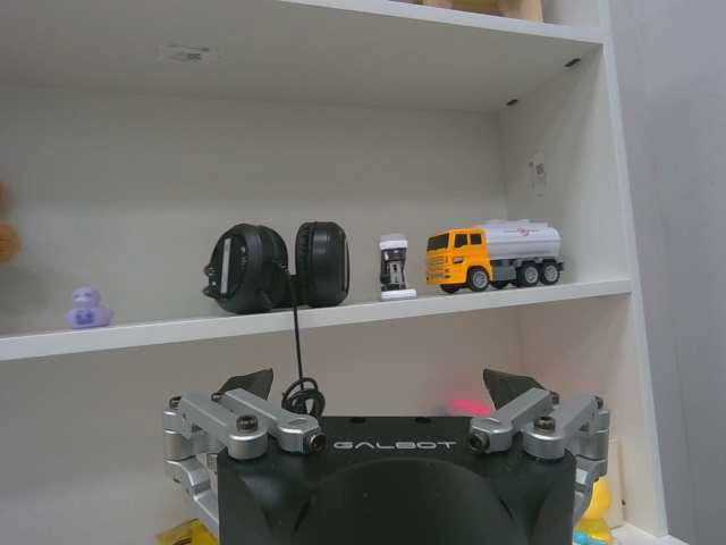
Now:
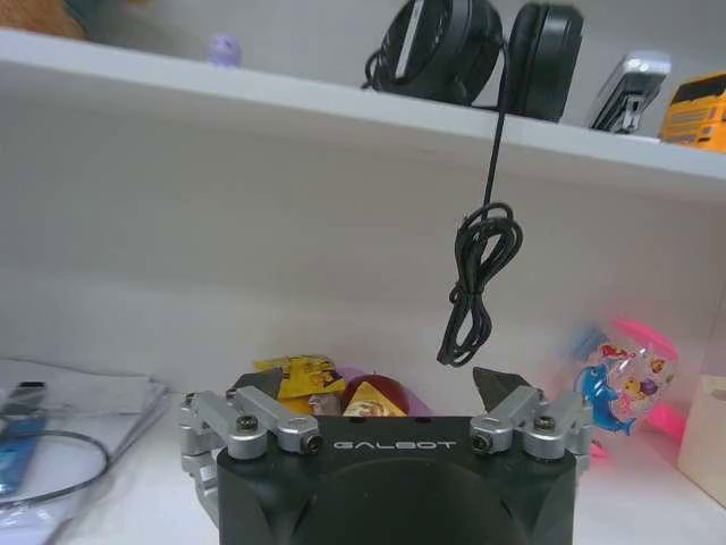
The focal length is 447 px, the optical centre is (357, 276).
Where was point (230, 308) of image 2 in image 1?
[125, 492]
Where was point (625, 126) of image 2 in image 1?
[393, 282]
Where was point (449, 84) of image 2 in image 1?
[258, 295]
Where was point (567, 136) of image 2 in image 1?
[349, 312]
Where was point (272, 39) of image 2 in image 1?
[123, 256]
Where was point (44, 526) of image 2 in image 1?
out of view
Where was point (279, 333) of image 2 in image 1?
[177, 501]
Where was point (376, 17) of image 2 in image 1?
[206, 223]
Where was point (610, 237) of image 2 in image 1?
[429, 339]
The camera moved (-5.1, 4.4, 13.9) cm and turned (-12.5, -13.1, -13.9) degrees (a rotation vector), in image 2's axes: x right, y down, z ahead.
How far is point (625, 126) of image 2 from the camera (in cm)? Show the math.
Same point in image 1: (393, 282)
Lens distortion: small
Corrected for the turn = (393, 282) rotated by (12.5, 13.1, 13.9) degrees = (510, 204)
Disparity in x = 510 - 625 = -115 px
Pixels from centre = 510 - 357 = 153 px
Depth = (focal length * move right - pixels from centre * move ahead) / disparity = (447 * (-5.1) - 153 * 13.9) / (-115) = (-2279.7 - 2126.7) / (-115) = -4406.4 / (-115) = 38.3 cm
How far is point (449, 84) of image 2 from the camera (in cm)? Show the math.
Same point in image 1: (258, 295)
Lens distortion: small
Corrected for the turn = (258, 295) rotated by (12.5, 13.1, 13.9) degrees = (371, 186)
Disparity in y = 186 - 84 = 102 px
Pixels from centre = 186 - 276 = -90 px
Depth = (focal length * move down - pixels from centre * move ahead) / disparity = (447 * 4.4 - (-90) * 13.9) / 102 = (1966.8 - (-1251)) / 102 = 3217.8 / 102 = 31.5 cm
